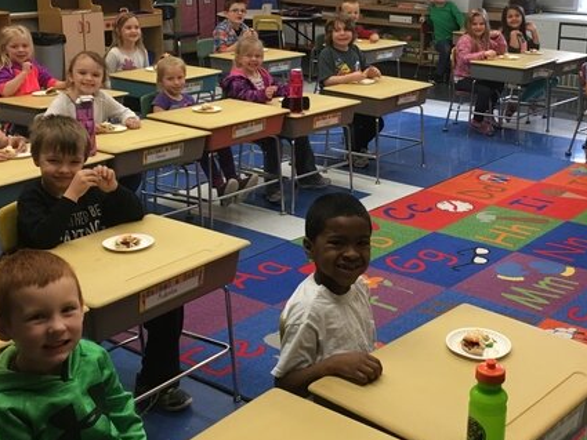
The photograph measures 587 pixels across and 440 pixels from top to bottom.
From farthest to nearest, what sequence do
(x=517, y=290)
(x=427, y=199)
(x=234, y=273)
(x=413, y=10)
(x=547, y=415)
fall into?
(x=413, y=10)
(x=427, y=199)
(x=517, y=290)
(x=234, y=273)
(x=547, y=415)

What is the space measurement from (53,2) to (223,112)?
5483 millimetres

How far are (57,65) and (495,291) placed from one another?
21.0ft

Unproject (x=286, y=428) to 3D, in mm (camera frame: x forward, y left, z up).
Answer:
(1827, 12, -441)

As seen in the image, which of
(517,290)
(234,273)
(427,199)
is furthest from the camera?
(427,199)

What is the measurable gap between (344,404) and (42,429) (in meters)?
0.65

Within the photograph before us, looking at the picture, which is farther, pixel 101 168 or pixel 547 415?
pixel 101 168

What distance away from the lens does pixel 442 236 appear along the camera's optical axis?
5196mm

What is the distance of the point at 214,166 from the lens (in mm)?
5791

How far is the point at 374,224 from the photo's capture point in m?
5.31

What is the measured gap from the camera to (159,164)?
180 inches

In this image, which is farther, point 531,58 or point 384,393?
point 531,58

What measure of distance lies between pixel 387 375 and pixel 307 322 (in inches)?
10.3

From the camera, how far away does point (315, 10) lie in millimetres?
11541

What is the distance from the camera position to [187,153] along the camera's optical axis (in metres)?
4.74

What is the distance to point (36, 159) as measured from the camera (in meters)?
3.14

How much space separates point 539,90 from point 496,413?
6942 mm

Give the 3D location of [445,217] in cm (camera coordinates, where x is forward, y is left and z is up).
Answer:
(554, -101, 2)

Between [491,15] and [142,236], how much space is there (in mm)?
8663

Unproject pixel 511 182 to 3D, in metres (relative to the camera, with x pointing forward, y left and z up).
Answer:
(6.32, -1.67, 0.28)

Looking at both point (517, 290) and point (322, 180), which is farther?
point (322, 180)

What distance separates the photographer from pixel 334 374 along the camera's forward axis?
2055 mm

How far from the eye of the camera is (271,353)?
379cm
